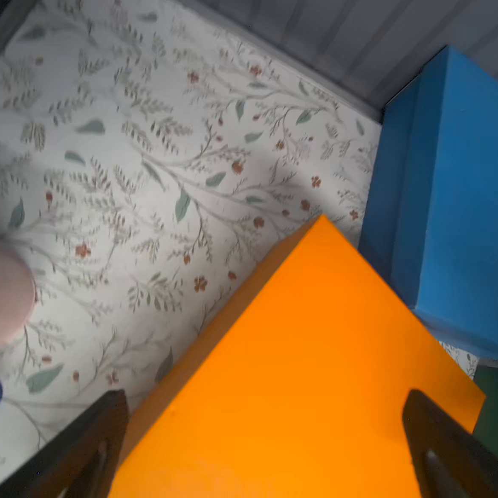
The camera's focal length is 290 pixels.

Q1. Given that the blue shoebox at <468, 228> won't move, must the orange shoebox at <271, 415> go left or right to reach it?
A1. right

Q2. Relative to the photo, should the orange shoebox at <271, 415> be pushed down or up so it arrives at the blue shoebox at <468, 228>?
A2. up

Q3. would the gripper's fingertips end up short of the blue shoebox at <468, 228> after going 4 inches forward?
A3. yes

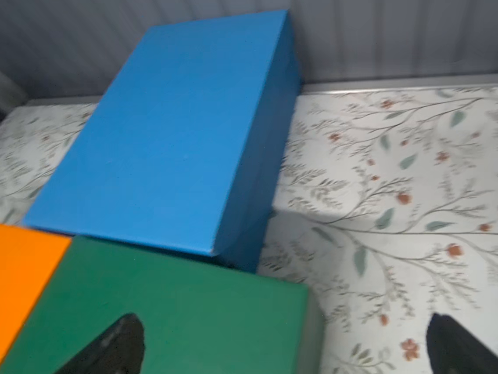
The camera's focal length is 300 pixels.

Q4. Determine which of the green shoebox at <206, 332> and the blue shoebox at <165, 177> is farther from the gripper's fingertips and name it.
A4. the blue shoebox

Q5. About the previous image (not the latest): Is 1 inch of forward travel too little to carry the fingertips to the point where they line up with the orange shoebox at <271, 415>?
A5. yes

